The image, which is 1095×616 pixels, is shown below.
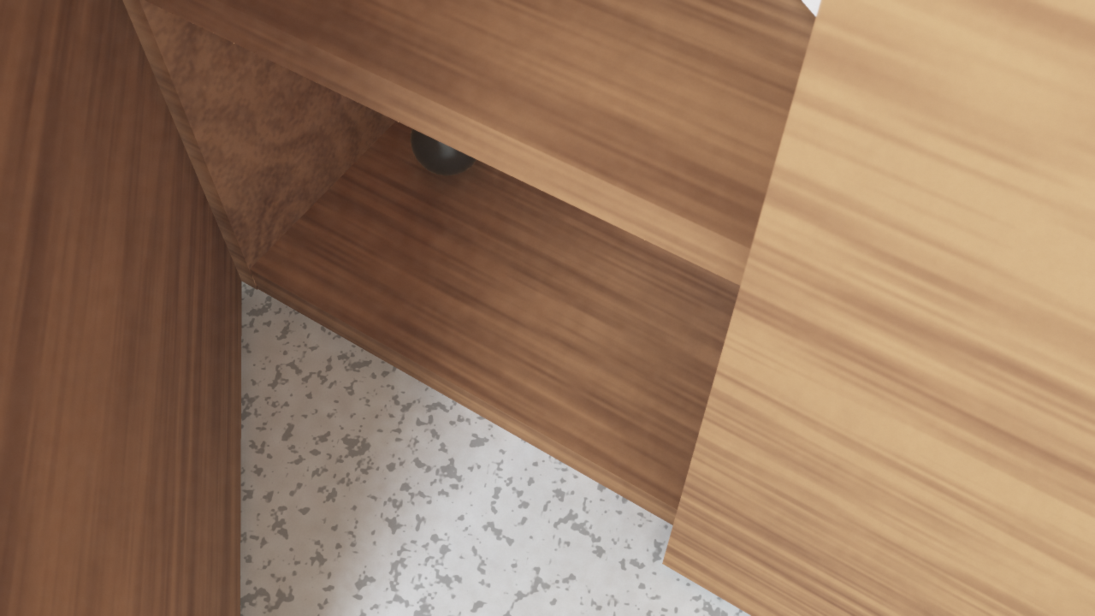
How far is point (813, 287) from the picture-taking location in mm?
189

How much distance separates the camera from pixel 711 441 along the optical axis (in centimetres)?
25.4

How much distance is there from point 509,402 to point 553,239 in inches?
2.94

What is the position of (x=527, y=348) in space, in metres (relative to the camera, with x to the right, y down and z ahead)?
(-0.007, 0.015, 0.367)

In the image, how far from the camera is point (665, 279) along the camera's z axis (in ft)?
1.264

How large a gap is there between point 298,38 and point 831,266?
147 mm

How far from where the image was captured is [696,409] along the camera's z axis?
35.3 cm

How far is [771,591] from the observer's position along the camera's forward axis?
0.301m

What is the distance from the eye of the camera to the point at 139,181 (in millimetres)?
277

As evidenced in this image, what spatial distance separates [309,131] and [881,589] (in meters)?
0.256

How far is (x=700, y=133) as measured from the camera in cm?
23.4

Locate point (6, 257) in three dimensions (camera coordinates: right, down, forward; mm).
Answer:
(-100, -9, 186)

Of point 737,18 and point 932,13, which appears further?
point 737,18

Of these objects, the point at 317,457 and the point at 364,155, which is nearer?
the point at 317,457

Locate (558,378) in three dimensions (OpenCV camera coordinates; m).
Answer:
(0.004, 0.025, 0.360)

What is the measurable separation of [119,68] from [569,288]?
176mm

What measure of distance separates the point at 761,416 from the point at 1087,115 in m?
0.113

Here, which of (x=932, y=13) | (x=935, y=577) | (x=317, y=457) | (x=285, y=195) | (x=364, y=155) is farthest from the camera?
(x=364, y=155)

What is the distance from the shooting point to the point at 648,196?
22.4 centimetres

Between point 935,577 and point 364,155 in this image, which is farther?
point 364,155

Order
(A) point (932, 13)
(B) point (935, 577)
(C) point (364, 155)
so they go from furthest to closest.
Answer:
(C) point (364, 155)
(B) point (935, 577)
(A) point (932, 13)

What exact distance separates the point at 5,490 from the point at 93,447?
4.4 centimetres

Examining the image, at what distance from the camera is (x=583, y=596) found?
329 millimetres
